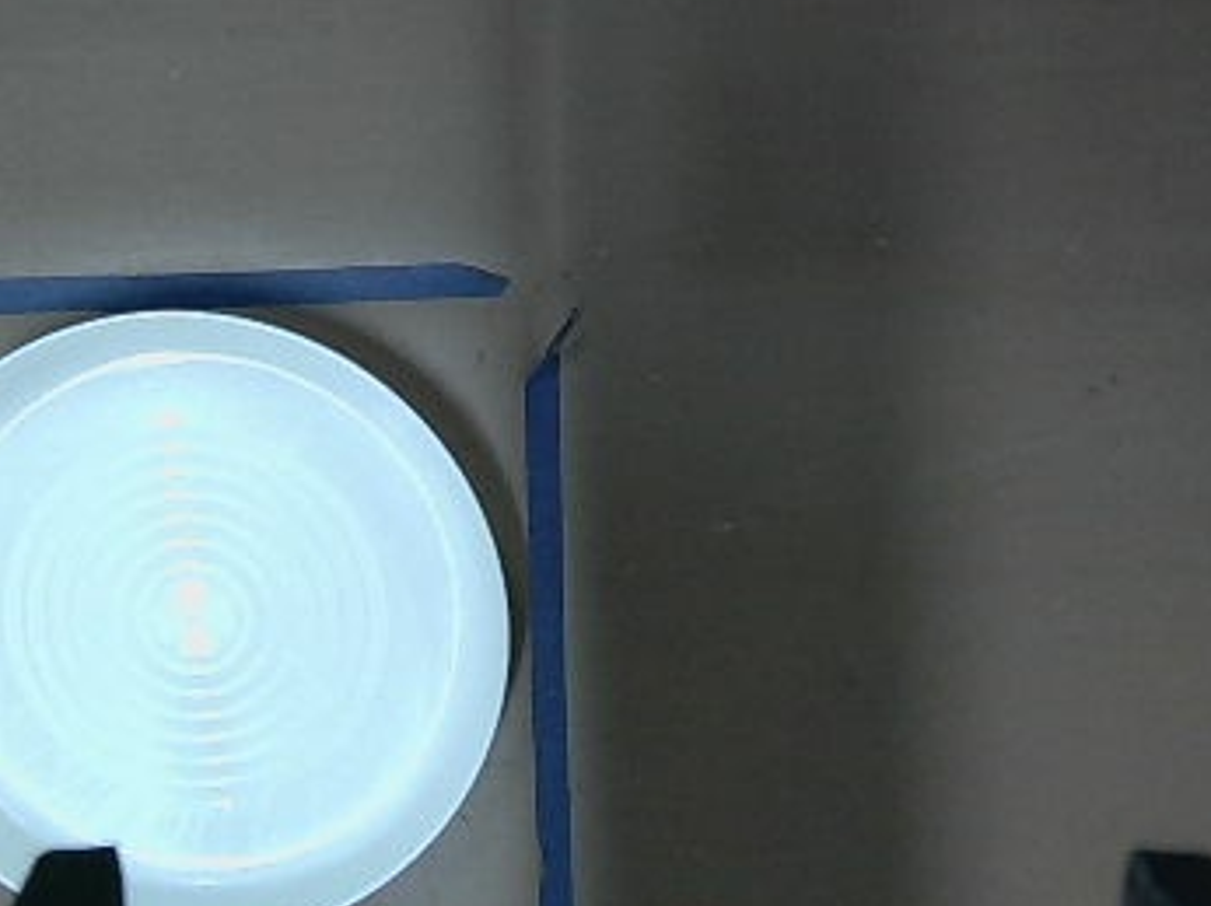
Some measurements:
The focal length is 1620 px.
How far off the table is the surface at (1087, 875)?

around 0.000 meters

